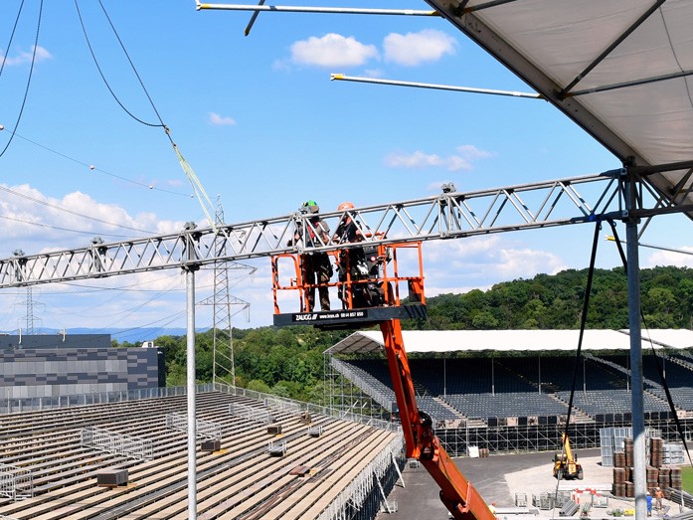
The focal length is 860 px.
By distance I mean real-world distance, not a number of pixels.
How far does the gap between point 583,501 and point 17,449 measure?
975 inches

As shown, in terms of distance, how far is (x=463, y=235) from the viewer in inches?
566

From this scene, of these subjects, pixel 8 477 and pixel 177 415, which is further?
pixel 177 415

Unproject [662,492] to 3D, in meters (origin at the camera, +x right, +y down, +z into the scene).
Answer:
(14.51, 10.86, 41.14)

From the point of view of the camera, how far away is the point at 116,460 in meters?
33.1

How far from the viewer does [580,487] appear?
45.0m

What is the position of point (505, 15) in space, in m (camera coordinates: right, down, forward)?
(1.66, -2.59, 9.68)

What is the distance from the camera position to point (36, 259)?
19985 mm

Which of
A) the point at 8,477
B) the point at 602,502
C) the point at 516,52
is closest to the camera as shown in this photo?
the point at 516,52

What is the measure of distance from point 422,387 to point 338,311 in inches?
2155

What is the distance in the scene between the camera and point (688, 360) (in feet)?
264

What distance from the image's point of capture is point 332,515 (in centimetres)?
2662

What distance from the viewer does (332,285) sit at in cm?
1407

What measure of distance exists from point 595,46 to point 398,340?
472cm

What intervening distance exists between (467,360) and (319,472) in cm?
3770

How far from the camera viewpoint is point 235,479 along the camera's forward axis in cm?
3297

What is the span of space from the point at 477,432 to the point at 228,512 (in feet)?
127

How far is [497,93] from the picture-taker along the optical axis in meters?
12.4

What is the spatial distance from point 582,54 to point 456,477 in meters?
6.80

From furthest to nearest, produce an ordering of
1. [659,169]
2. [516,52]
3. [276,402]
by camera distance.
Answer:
[276,402]
[659,169]
[516,52]

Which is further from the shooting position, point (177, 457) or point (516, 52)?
point (177, 457)

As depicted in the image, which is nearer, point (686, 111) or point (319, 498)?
point (686, 111)

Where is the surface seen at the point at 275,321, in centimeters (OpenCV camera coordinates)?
(-118, 102, 1409)
